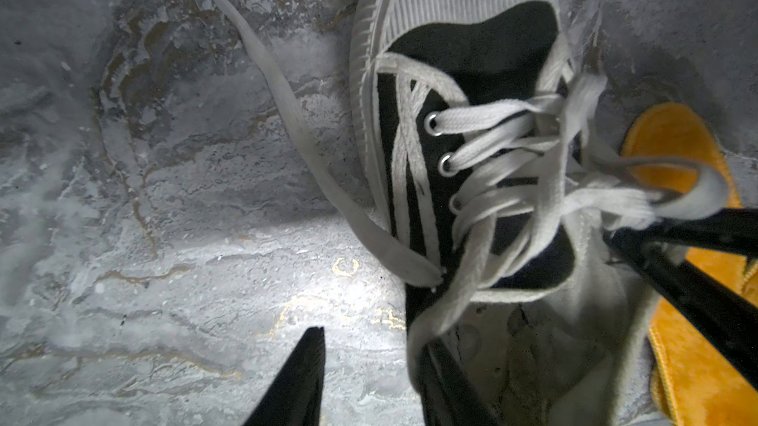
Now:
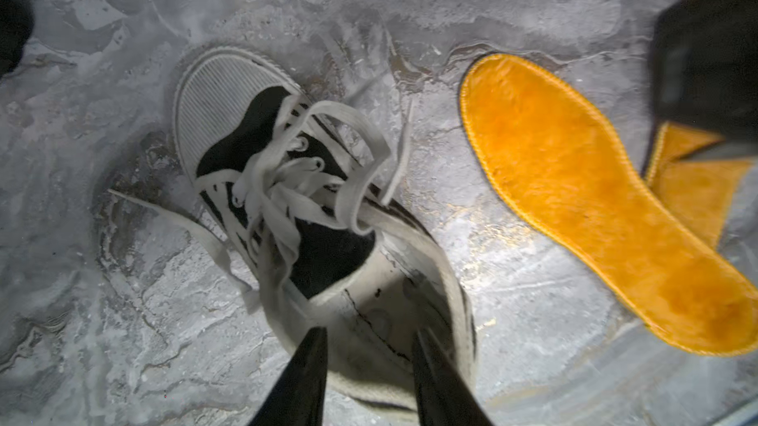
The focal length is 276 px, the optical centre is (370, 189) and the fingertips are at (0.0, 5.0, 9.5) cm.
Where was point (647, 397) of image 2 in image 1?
out of view
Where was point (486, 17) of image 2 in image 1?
[690, 62]
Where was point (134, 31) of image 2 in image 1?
out of view
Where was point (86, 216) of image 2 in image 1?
[102, 15]
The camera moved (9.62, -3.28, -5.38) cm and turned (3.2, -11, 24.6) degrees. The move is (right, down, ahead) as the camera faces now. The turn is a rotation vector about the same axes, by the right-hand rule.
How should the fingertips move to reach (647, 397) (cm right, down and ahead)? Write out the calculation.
Same point in image 1: out of view, so can't triangulate
Depth by eye ≈ 20.8 cm
Right of the camera ≈ 20.9 cm
Down from the camera ≈ 14.7 cm
From the fingertips = (right, down, depth) − fingertips = (20.9, 14.7, 20.8) − (0.0, 5.0, 9.5) = (20.9, 9.7, 11.3) cm
Between the fingers? no
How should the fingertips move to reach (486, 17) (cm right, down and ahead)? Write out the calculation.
Same point in image 1: (690, 62)
Lens distortion: small
Corrected for the turn = (690, 62) rotated by (-3.2, 11, -24.6) degrees = (720, -109)
Shift in x = 720 − 486 = 234 px
Pixels from centre = 720 − 370 = 350 px
Depth = (focal length × move right − pixels from centre × move ahead) / shift = (276 × 9.62 − 350 × (-5.38)) / 234 = (2655.12 − (-1883)) / 234 = 4538.12 / 234 = 19.4 cm
Right of the camera ≈ 8.1 cm
Down from the camera ≈ -11.3 cm
From the fingertips = (right, down, depth) − fingertips = (8.1, -11.3, 19.4) − (0.0, 5.0, 9.5) = (8.1, -16.3, 9.9) cm
Between the fingers? no
